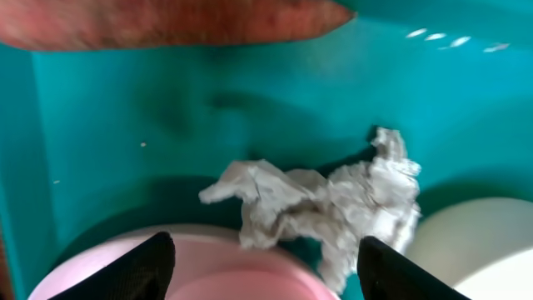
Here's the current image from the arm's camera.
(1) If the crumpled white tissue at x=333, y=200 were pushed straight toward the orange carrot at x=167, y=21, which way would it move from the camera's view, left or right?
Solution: left
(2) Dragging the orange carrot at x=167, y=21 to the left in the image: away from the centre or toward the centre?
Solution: away from the centre
